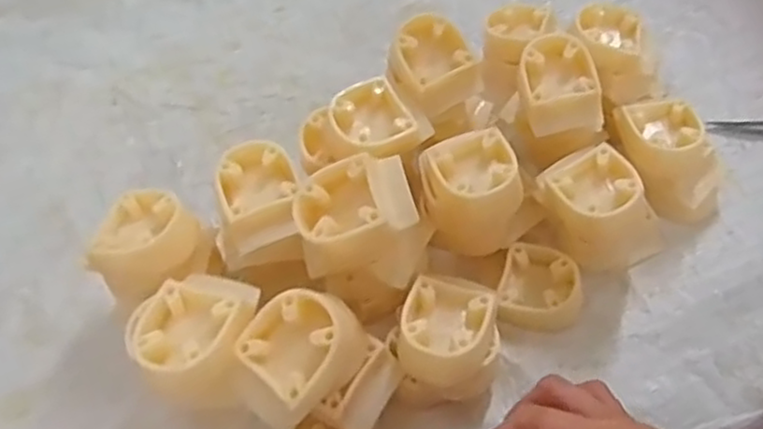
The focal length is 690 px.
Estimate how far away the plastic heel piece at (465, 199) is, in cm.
39.9
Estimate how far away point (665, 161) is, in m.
0.432
